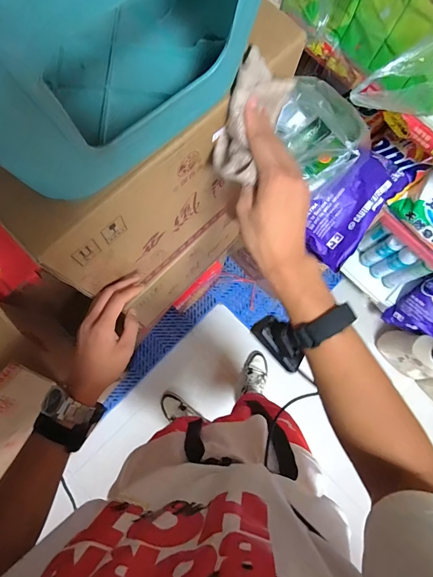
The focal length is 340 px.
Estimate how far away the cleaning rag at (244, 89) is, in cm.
35.8
